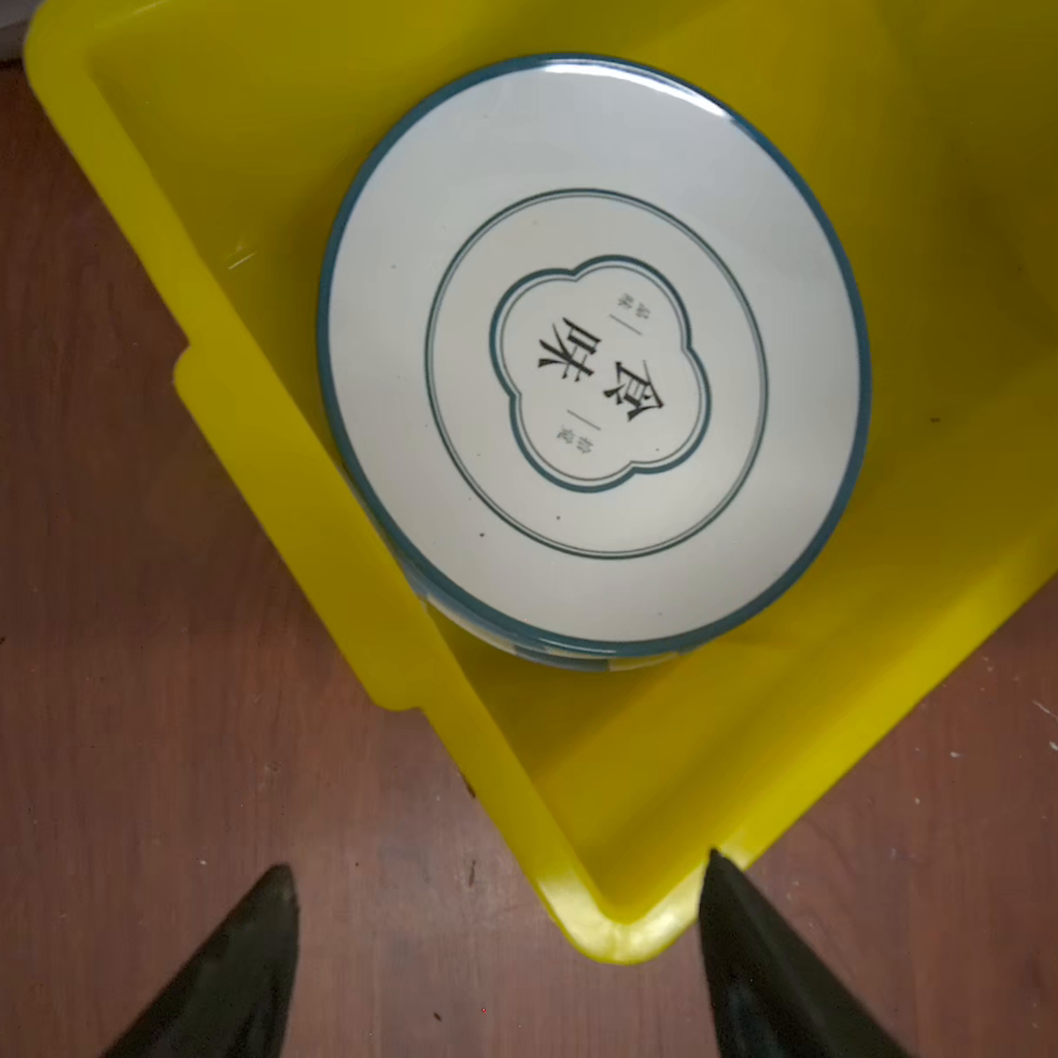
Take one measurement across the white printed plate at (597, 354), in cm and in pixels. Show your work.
True size ≈ 19.7 cm
Opposite edges: (444, 88), (740, 621)
Size in pixels = √((740 - 444)² + (621 - 88)²) = 610 px
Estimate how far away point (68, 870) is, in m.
0.20
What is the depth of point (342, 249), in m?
0.19
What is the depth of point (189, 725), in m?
0.21
